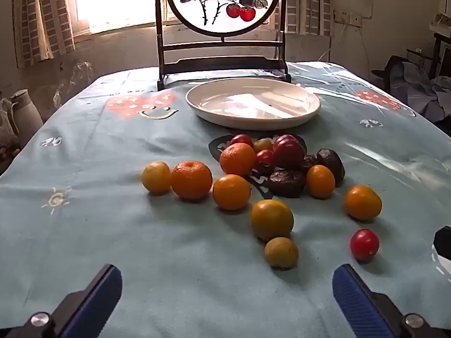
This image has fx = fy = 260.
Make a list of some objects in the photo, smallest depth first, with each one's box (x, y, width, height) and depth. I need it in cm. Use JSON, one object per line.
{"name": "red cherry tomato", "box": [350, 229, 30, 33], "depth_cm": 20.6}
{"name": "yellow-green round fruit", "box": [264, 237, 35, 32], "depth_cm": 20.7}
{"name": "yellow-green round fruit", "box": [250, 199, 44, 43], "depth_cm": 22.6}
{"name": "dark dried date", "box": [267, 170, 38, 28], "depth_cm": 28.0}
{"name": "yellow-green round fruit", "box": [141, 161, 31, 33], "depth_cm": 28.1}
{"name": "red cherry tomato", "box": [273, 139, 32, 30], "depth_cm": 28.9}
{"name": "dark dried date", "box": [316, 149, 29, 38], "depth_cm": 29.5}
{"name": "dark dried date", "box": [300, 155, 18, 19], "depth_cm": 31.2}
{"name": "red cherry tomato", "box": [256, 150, 18, 15], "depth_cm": 31.4}
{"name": "white oval plate", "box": [186, 77, 134, 53], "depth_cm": 50.3}
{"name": "red cherry tomato", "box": [240, 6, 16, 16], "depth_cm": 57.7}
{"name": "white kettle", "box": [8, 89, 35, 59], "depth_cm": 80.0}

